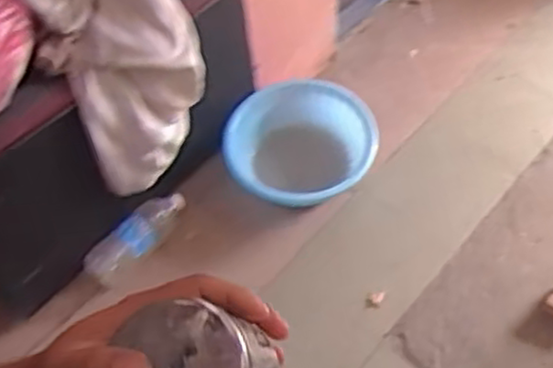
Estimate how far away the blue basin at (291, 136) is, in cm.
189.0
